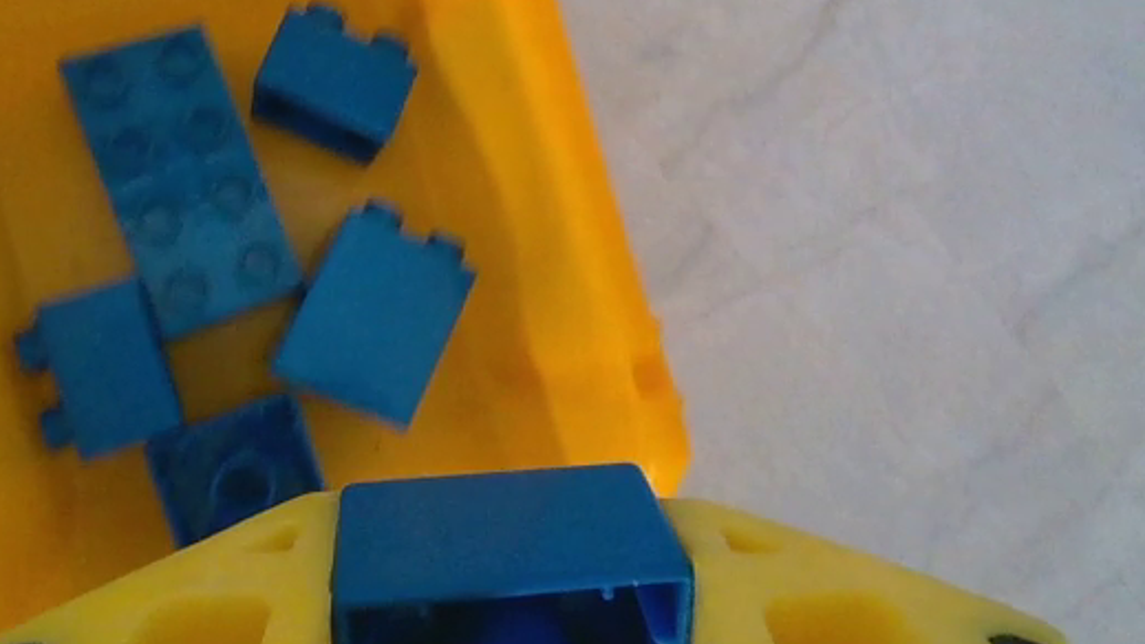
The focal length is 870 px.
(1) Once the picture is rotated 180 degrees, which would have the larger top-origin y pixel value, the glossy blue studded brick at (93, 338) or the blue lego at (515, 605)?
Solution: The glossy blue studded brick.
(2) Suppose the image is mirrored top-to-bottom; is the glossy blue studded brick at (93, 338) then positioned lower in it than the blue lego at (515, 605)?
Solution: Yes.
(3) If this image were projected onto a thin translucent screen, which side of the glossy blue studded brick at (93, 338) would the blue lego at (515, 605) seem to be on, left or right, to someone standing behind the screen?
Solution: Left.
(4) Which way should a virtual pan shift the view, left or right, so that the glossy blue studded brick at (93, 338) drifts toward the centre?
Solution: Left.
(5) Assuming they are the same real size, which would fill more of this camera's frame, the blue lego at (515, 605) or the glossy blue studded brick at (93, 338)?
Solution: The blue lego.
